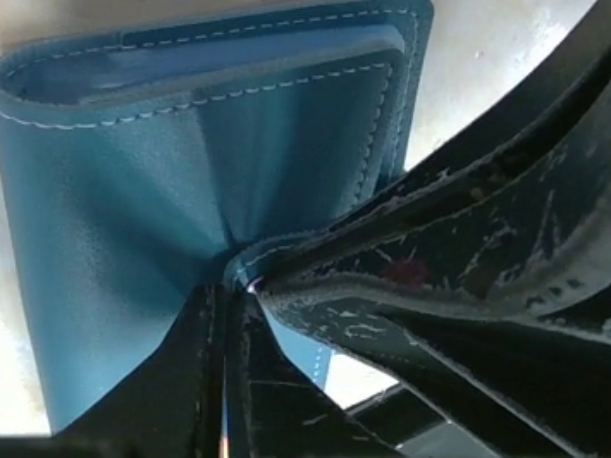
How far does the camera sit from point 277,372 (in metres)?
0.10

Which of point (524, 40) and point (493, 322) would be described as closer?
point (493, 322)

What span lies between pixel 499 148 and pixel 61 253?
0.07m

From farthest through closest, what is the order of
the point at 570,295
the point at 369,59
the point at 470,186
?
the point at 369,59, the point at 470,186, the point at 570,295

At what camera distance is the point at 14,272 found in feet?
0.47

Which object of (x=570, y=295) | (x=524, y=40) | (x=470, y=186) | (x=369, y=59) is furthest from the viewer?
(x=524, y=40)

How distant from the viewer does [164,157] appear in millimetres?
117

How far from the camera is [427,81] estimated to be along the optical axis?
0.16 meters

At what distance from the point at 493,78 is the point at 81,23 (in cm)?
9.2

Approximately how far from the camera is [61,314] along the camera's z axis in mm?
137

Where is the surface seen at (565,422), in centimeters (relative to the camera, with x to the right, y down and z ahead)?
(3.5, 2.6, 10.6)

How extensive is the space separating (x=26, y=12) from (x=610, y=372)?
9.9cm

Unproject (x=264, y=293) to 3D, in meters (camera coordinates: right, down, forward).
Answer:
(-0.008, 0.012, 0.142)

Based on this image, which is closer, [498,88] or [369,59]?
[369,59]

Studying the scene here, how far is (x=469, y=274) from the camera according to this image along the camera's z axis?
0.283 ft

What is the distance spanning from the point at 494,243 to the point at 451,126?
0.09m

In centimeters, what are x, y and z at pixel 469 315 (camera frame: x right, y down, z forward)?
(1.8, 1.0, 8.8)

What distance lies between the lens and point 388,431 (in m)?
0.27

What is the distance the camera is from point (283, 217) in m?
0.14

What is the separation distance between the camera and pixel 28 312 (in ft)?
0.47

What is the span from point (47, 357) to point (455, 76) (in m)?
0.10

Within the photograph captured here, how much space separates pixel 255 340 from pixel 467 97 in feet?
0.27

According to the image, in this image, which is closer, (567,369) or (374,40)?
(567,369)
